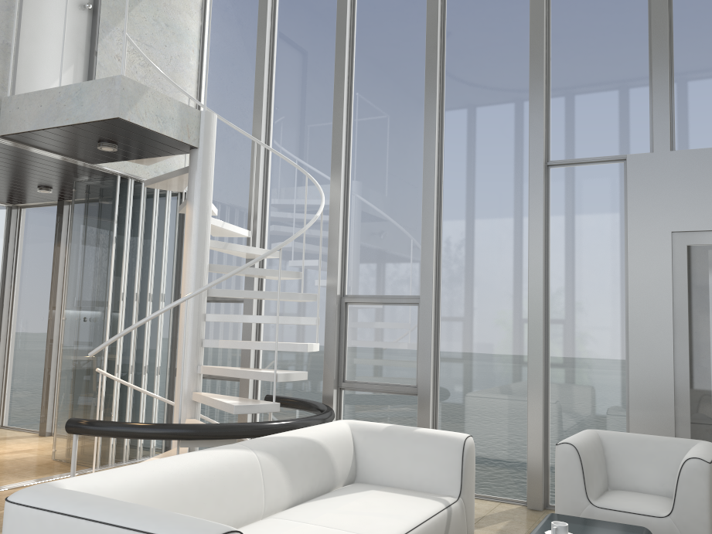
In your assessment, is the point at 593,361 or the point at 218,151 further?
the point at 218,151

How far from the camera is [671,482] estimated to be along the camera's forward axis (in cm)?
418

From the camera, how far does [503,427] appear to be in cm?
553

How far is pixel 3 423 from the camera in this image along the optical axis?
8.19m

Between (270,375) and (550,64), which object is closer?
(270,375)

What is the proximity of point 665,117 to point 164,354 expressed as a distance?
5036mm

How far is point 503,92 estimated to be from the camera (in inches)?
228

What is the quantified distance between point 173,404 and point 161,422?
81 centimetres

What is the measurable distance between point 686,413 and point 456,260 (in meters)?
2.07

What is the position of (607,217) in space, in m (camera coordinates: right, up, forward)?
(1.94, 0.38, 5.33)

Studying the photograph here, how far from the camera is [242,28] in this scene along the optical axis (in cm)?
714

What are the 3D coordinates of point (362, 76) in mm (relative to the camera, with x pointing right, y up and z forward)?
(65, 1798, 6429)

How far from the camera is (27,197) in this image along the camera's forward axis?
25.5 feet

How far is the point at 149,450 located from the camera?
6693mm

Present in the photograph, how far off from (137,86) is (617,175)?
365 cm

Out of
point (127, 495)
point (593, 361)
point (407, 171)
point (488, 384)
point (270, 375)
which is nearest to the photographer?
point (127, 495)

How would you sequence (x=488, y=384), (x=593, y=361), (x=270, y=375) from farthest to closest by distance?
(x=488, y=384) → (x=593, y=361) → (x=270, y=375)

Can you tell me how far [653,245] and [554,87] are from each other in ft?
5.00

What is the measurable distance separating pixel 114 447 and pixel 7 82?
3.28 m

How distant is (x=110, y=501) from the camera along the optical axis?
2283 millimetres

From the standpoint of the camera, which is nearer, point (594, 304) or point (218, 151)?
point (594, 304)

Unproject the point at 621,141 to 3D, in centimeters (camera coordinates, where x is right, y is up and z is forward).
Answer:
(206, 97, 533)

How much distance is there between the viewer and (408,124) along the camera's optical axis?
6170 millimetres
